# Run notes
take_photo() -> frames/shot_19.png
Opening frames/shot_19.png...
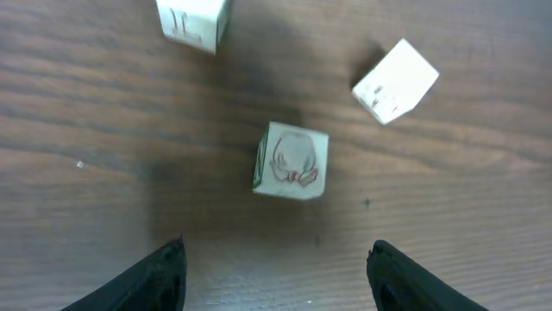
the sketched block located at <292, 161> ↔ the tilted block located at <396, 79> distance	7.8 centimetres
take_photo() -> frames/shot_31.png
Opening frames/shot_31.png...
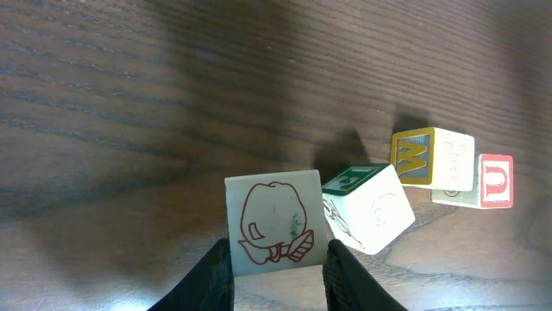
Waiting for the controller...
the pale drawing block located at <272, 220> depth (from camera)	8.4 centimetres
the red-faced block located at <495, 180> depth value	15.5 centimetres
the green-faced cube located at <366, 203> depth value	12.1 centimetres
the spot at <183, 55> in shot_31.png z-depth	12.3 centimetres
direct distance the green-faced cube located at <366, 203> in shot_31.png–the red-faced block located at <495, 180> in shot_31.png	9.0 centimetres
